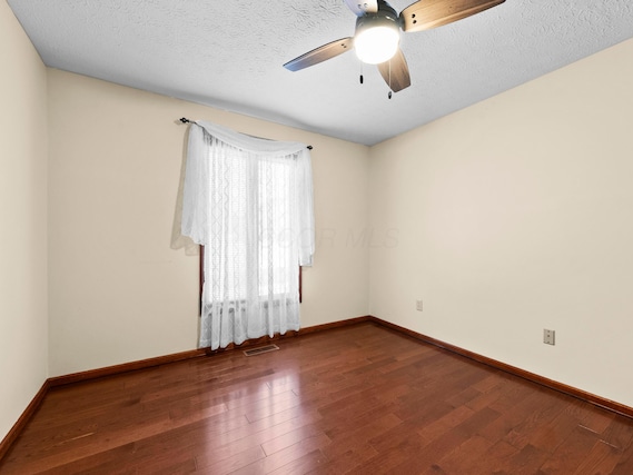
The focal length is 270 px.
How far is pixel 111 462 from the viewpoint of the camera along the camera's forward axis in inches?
58.3

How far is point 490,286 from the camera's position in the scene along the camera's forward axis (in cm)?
251

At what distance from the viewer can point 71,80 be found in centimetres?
228

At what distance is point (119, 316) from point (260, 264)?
131cm

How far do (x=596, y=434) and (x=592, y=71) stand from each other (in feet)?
7.94

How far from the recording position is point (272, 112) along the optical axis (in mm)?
2937

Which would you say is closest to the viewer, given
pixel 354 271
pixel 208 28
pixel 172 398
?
pixel 208 28

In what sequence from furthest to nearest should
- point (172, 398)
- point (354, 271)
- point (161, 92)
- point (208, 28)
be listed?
point (354, 271) > point (161, 92) > point (172, 398) > point (208, 28)

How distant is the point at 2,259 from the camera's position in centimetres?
157

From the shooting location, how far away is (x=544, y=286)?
2135 millimetres

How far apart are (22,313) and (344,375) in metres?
2.27

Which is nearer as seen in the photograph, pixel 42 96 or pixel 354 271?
pixel 42 96

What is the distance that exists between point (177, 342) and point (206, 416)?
3.40 ft

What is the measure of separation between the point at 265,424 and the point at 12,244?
1849 millimetres

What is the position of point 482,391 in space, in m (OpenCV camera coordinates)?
(1.29, 1.19, 2.07)

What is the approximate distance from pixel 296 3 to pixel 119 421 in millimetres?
2756

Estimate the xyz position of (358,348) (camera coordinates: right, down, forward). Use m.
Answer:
(0.46, 1.20, 2.93)

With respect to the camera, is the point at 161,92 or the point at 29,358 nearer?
the point at 29,358

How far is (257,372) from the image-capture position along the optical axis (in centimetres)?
245

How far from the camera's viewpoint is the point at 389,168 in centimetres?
363

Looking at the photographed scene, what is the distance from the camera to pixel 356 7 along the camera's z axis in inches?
49.0

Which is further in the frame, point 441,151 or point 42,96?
point 441,151

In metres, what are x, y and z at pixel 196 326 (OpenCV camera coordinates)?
(-1.17, 0.88, 2.76)
